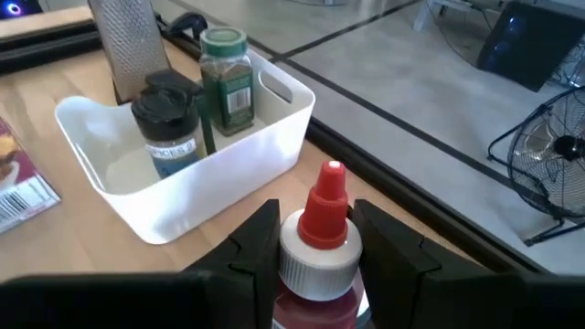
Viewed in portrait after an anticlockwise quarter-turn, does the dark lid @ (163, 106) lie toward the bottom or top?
Bottom

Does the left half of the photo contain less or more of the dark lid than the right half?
More

